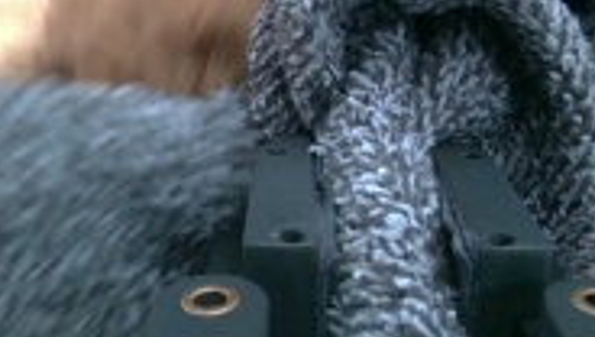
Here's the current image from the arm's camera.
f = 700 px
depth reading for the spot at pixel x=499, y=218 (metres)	0.087
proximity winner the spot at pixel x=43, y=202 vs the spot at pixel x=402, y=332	spot at pixel x=402, y=332
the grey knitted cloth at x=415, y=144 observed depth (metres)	0.103
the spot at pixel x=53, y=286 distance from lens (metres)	0.098
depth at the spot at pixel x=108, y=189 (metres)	0.101
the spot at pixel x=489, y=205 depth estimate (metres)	0.090
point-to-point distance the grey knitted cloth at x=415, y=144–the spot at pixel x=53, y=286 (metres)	0.055
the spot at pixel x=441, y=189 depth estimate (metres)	0.098
